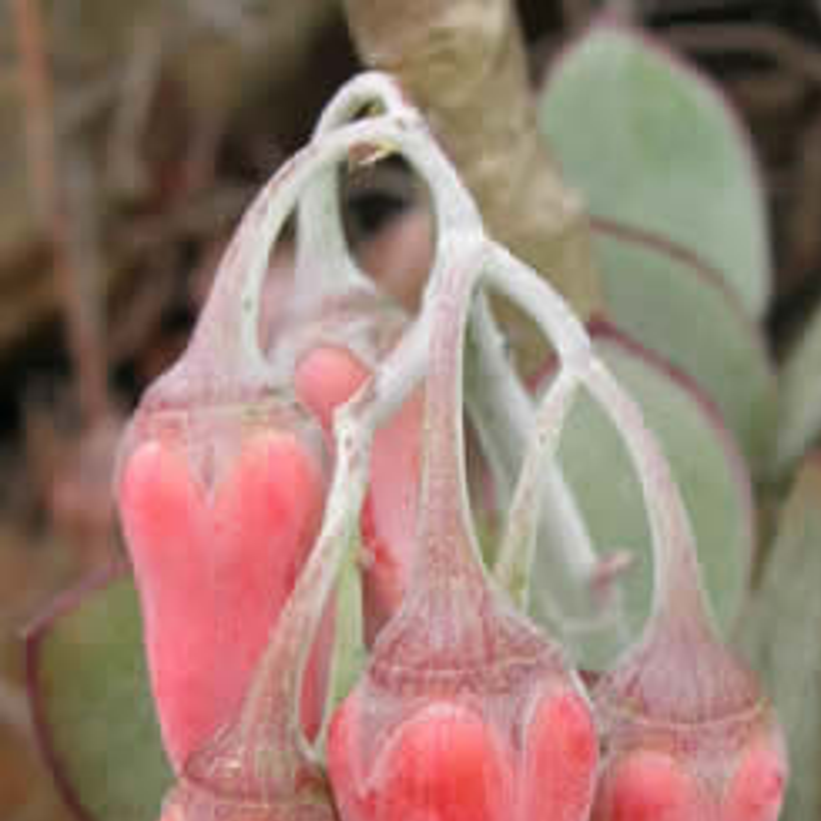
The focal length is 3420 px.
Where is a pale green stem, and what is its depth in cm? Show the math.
Location: (631, 430)
Endpoints: (497, 246), (708, 624)
Apparent size = sqrt((708 - 497)^2 + (624 - 246)^2) = 433 px
Actual size ≈ 1.6 cm
Depth = focal length * actual size / apparent size = 3420 * 1.6 / 433 = 12.6 cm
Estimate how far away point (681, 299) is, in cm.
17.6
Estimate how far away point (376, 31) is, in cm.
15.1
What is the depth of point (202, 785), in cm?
12.2
